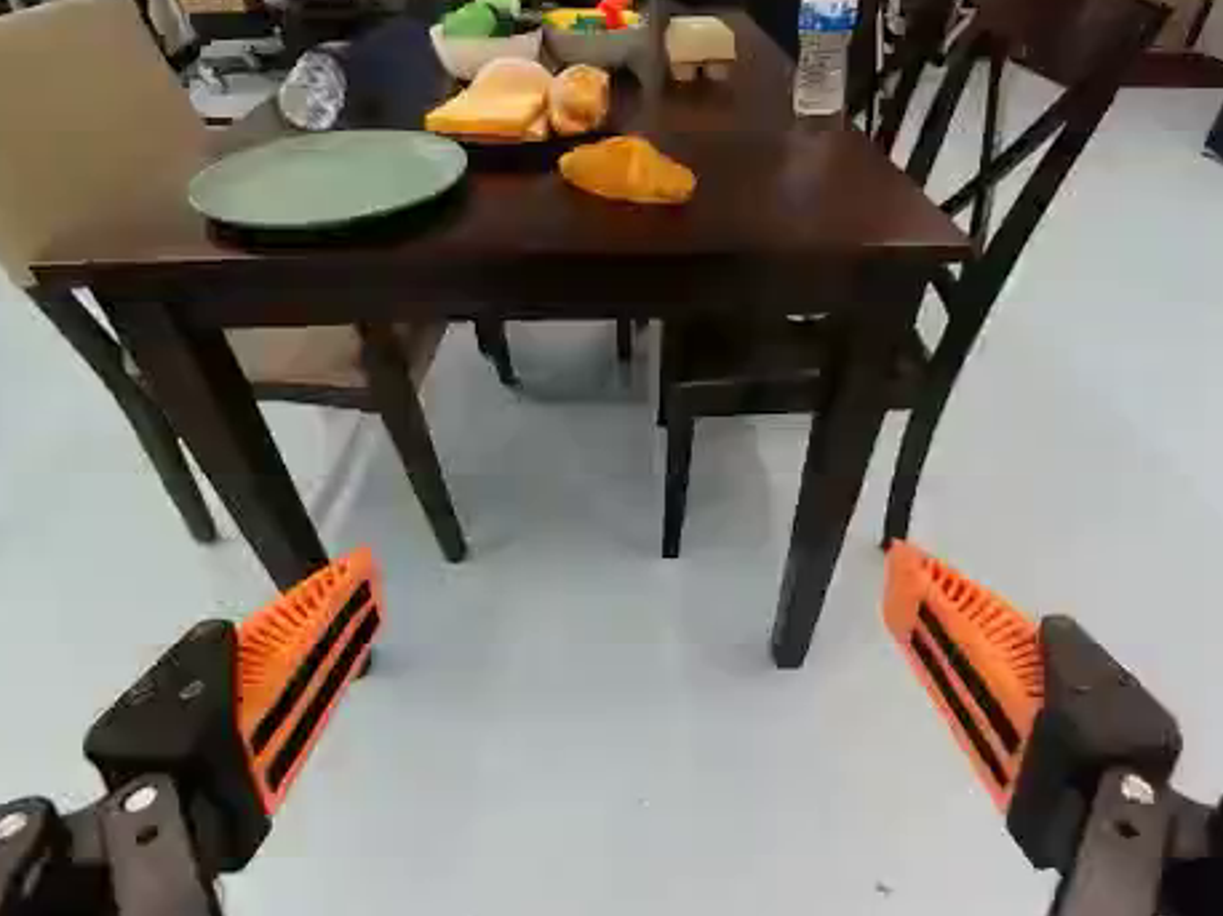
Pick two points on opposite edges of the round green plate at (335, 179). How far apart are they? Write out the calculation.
Actual size ≈ 25.0 cm
Endpoints: (190, 191), (464, 170)
Apparent size = √((464 − 190)² + (191 − 170)²) = 275 px
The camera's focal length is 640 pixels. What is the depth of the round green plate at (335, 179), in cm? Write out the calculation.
Distance from the camera = focal length × actual size ÷ apparent size = 640 × 25.0 ÷ 275 = 58.2 cm
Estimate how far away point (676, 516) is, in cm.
106.0
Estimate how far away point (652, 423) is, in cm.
140.9
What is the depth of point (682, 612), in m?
1.052
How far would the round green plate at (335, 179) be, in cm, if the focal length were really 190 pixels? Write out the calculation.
Distance from the camera = focal length × actual size ÷ apparent size = 190 × 25.0 ÷ 275 = 17.3 cm
